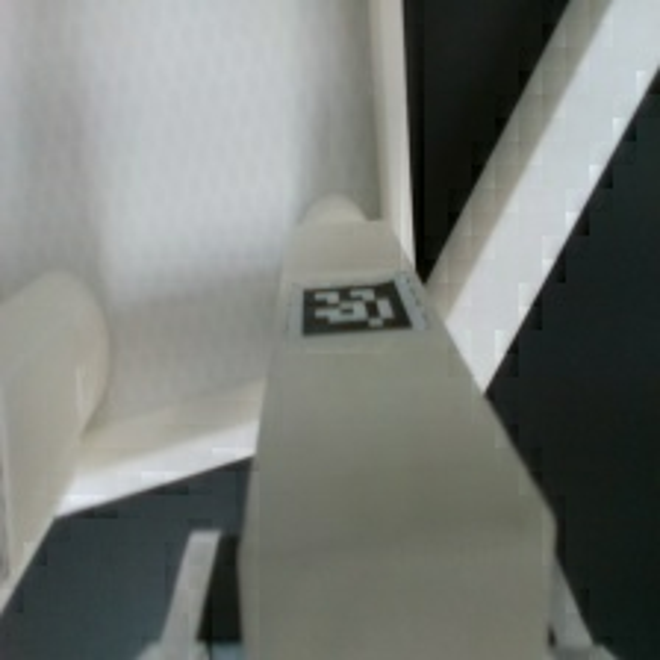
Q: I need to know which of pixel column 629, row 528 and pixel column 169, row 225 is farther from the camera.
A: Pixel column 629, row 528.
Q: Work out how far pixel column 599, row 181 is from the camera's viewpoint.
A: ~18.4cm.
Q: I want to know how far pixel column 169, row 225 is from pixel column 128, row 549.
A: ~7.9cm.
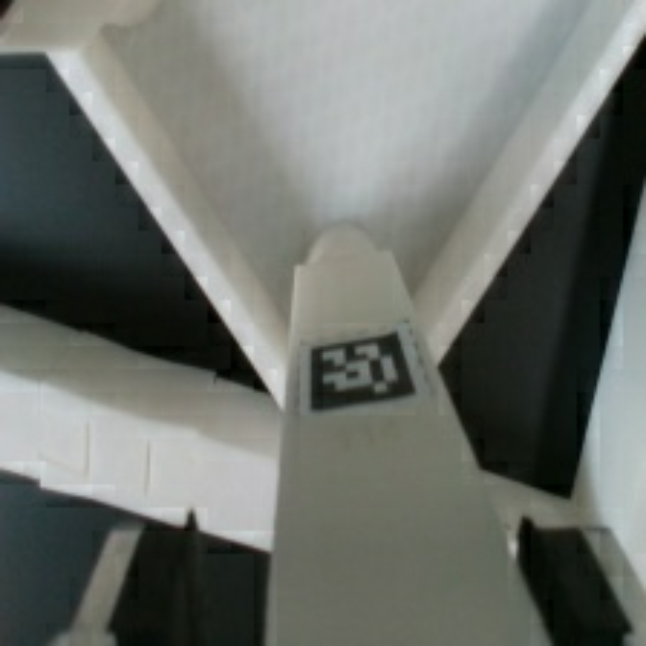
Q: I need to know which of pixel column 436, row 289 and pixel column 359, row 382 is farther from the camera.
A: Pixel column 436, row 289.
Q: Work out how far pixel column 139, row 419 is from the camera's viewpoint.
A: ~15.3cm.
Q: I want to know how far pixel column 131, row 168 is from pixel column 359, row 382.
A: ~8.9cm.
